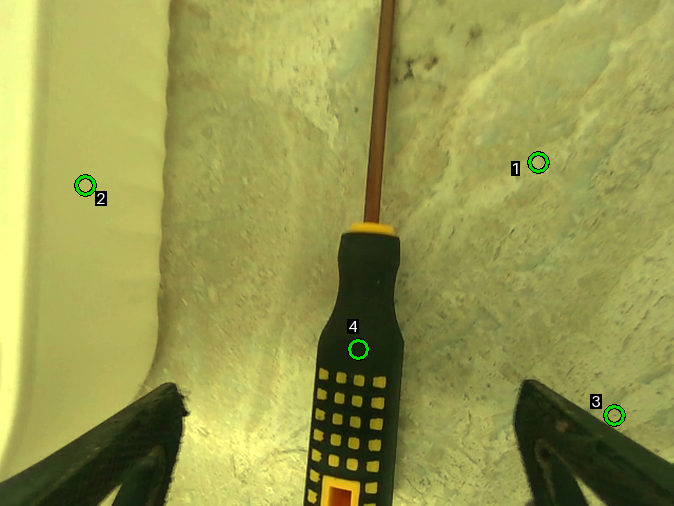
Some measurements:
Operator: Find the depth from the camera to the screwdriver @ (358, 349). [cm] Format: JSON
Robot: {"value_cm": 11.4}
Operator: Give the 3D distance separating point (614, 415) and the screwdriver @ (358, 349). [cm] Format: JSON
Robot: {"value_cm": 7.7}
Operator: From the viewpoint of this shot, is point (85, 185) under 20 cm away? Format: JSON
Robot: {"value": true}
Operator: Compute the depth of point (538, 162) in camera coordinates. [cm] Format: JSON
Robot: {"value_cm": 12.5}
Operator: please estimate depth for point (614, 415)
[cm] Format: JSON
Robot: {"value_cm": 11.8}
